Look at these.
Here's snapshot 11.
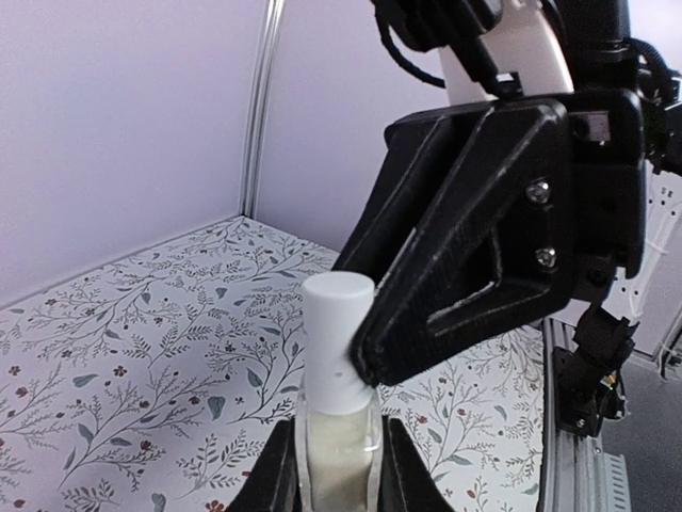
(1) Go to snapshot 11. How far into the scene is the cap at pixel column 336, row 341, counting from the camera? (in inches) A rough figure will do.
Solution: About 3 inches.
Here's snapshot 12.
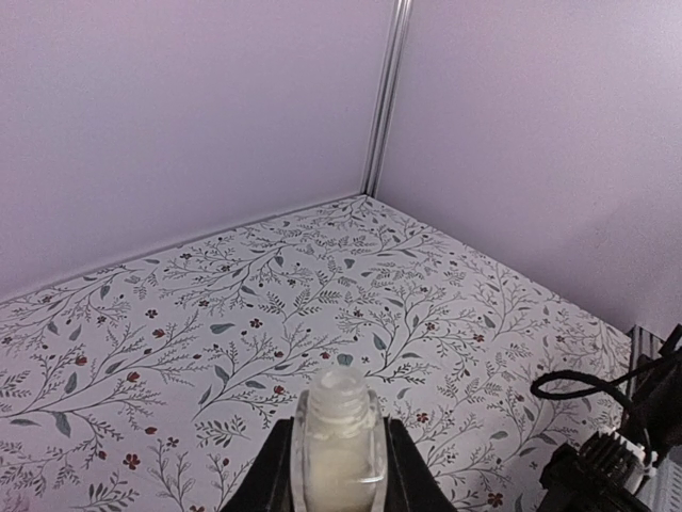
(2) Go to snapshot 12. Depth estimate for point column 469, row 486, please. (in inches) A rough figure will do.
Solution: Around 11 inches.
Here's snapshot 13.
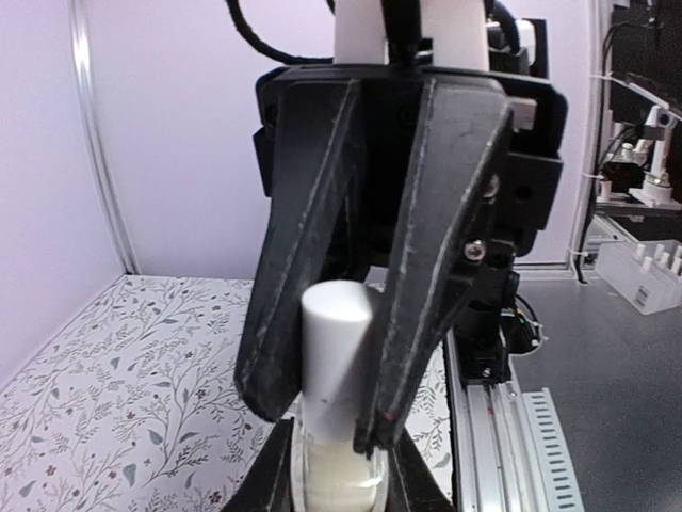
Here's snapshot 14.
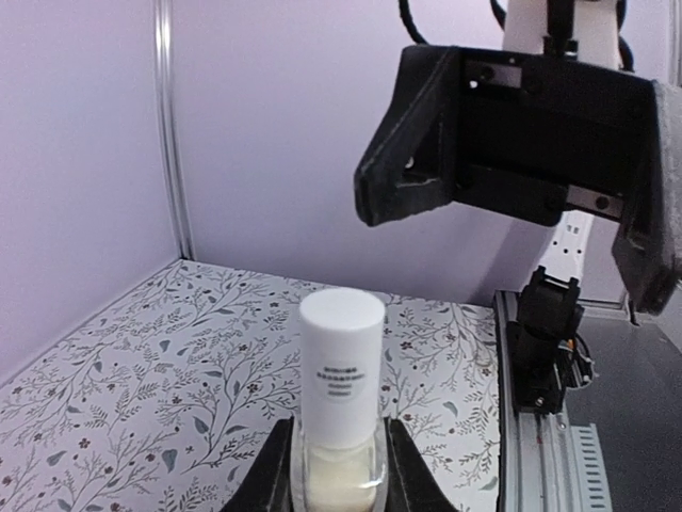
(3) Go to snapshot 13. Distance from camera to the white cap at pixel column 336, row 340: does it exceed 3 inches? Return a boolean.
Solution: false
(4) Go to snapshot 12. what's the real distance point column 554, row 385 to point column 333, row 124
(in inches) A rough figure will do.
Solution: They're about 26 inches apart.
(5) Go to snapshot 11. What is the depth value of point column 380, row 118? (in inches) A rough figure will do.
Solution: Depth: 27 inches.
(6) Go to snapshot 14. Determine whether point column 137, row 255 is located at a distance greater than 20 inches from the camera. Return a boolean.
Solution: true
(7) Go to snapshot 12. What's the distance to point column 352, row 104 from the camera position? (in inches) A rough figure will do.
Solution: 31 inches or so.
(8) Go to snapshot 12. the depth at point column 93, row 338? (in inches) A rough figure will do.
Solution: 15 inches.
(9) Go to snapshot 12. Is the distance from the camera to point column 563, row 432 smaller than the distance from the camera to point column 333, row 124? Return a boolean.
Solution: true
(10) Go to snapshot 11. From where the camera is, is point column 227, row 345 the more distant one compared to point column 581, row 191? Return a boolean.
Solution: true
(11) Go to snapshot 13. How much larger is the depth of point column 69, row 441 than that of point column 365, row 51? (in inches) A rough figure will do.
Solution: That's about 10 inches.
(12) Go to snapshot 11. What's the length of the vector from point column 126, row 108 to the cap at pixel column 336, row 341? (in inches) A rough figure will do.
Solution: About 24 inches, straight-line.
